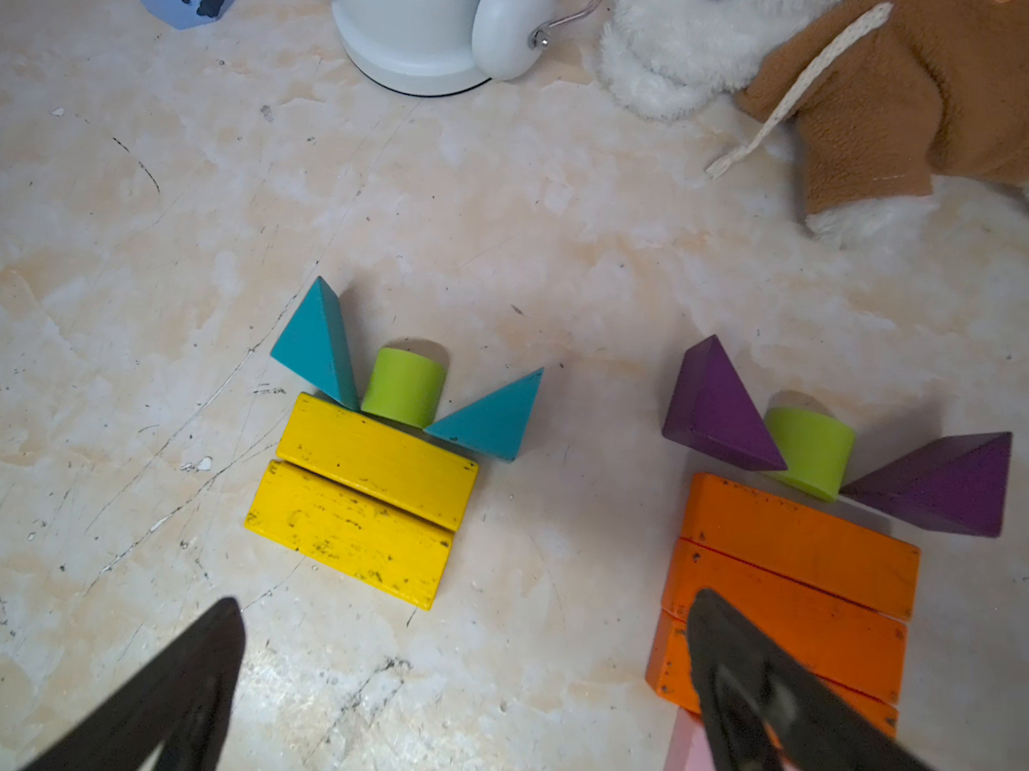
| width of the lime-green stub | 3 cm. |
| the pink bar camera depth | 18 cm. |
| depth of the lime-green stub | 21 cm. |
